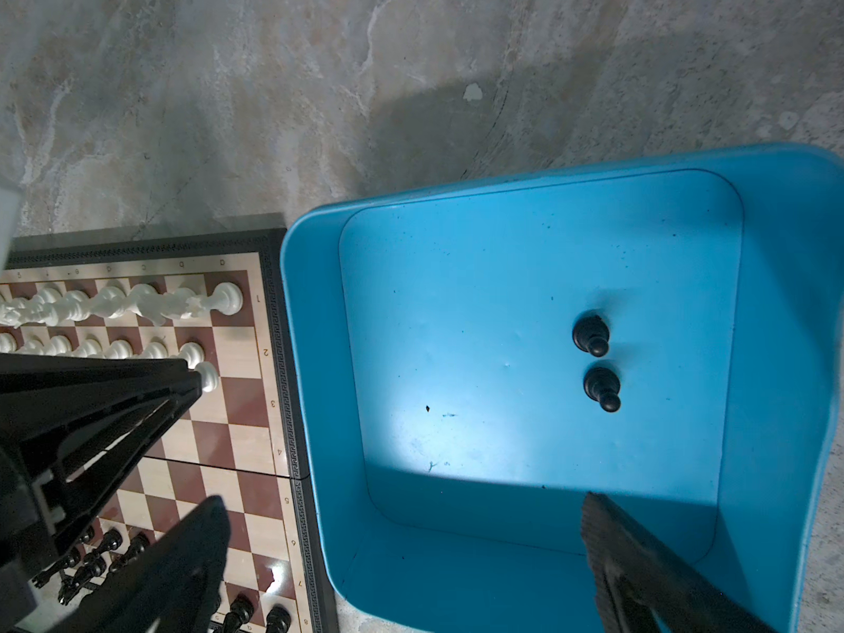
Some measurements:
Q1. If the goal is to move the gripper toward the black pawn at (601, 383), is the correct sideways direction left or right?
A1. right

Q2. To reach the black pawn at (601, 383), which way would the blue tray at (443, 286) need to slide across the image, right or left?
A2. right

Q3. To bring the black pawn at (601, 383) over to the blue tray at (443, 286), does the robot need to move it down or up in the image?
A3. up

